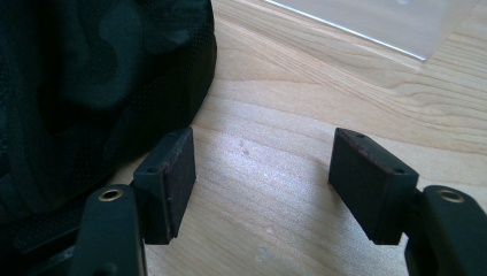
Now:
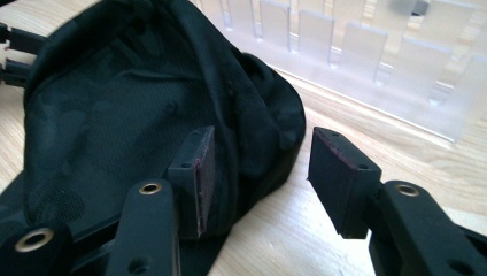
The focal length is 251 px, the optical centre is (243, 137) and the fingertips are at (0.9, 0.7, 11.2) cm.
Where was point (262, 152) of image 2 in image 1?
[120, 64]
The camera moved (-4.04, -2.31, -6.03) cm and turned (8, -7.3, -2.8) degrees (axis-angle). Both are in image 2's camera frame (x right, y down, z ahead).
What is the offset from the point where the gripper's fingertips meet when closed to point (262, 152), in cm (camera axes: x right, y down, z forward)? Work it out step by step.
Match in image 1: (120, 64)
Lens distortion: small
Without the rotation = (120, 64) rotated by (-8, 7.3, 2.8) degrees = (163, 99)
Disparity in x = 163 - 262 = -99 px
Pixels from centre = 163 - 243 = -80 px
Depth = (focal length * move right - pixels from centre * move ahead) / disparity = (251 * (-4.04) - (-80) * (-6.03)) / (-99) = (-1014.04 - 482.4) / (-99) = -1496.44 / (-99) = 15.1 cm
Right of the camera = (x - centre x) * depth / focal length = (262 - 243) * 15.1 / 251 = 1.1 cm
Down from the camera = (y - centre y) * depth / focal length = (152 - 137) * 15.1 / 251 = 0.9 cm
From the fingertips = (right, down, depth) - fingertips = (1.1, 0.9, 15.1) - (0.9, 0.7, 11.2) = (0.2, 0.2, 3.9) cm
Between the fingers? no
